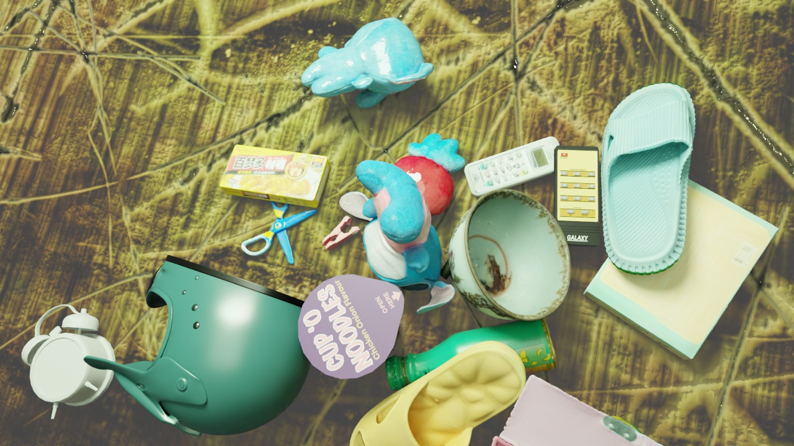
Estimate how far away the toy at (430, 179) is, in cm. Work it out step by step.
Opposite edges: (409, 144), (451, 201)
Real size ≈ 9.9 cm
Size in the image = √((451 - 409)² + (201 - 144)²) = 71 px
Focal length ≈ 570 px
Depth = focal length × real size / size in the image = 570 × 9.9 / 71 = 79.5 cm
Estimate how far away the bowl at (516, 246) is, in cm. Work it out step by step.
Opposite edges: (507, 188), (507, 319)
Real size ≈ 16.2 cm
Size in the image = 319 - 188 = 131 px
Depth = focal length × real size / size in the image = 570 × 16.2 / 131 = 70.5 cm
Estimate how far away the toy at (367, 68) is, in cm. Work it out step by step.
Opposite edges: (312, 93), (415, 38)
Real size ≈ 16.9 cm
Size in the image = √((415 - 312)² + (93 - 38)²) = 117 px
Depth = focal length × real size / size in the image = 570 × 16.9 / 117 = 82.3 cm
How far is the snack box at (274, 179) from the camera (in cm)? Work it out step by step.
Opposite edges: (226, 167), (325, 182)
Real size ≈ 14.9 cm
Size in the image = √((325 - 226)² + (182 - 167)²) = 100 px
Depth = focal length × real size / size in the image = 570 × 14.9 / 100 = 84.9 cm
